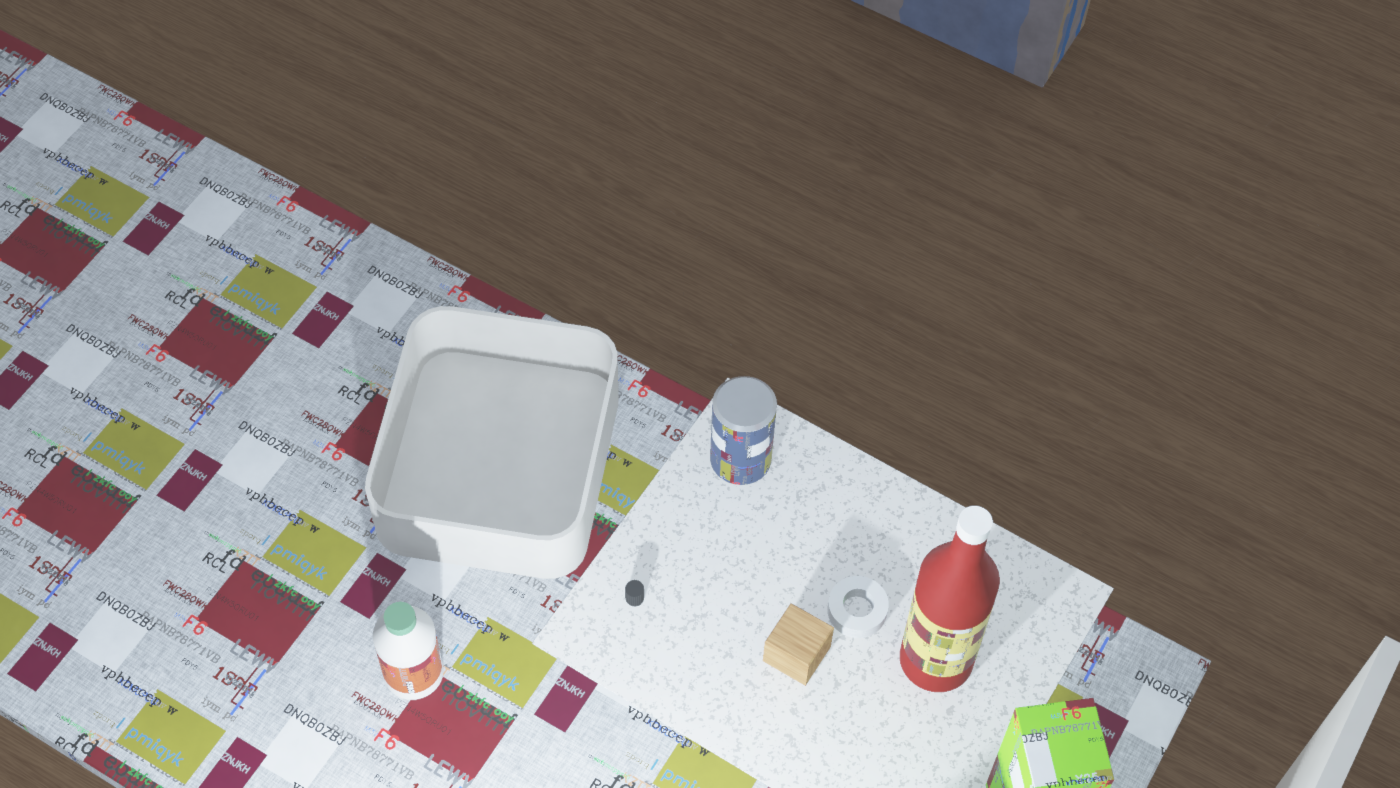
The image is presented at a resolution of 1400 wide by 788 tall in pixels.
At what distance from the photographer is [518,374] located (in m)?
2.270

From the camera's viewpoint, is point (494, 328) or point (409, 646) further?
point (494, 328)

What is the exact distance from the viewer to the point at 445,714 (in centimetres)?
206.8

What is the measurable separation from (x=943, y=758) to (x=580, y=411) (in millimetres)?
540

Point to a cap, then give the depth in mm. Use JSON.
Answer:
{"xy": [634, 593], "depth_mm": 2113}

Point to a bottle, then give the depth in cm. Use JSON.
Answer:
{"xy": [951, 607], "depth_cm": 192.6}

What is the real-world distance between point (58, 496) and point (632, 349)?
128.7 centimetres

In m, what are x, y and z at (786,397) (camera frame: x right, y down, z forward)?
(0.137, 0.006, 3.286)

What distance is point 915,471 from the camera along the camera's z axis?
10.570 ft

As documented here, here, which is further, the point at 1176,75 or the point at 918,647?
the point at 1176,75

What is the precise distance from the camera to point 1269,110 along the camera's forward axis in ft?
11.820

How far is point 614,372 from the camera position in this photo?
2175 mm

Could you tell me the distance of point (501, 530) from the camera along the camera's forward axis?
6.815 ft

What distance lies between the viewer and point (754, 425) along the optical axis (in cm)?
210.4

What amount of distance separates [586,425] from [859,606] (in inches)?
14.02

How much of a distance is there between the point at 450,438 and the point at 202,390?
27.9cm

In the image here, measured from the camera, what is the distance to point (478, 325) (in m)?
2.228

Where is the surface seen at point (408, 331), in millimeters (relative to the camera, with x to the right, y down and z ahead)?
(-309, -66, 2197)

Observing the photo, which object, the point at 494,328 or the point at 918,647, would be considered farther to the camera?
the point at 494,328
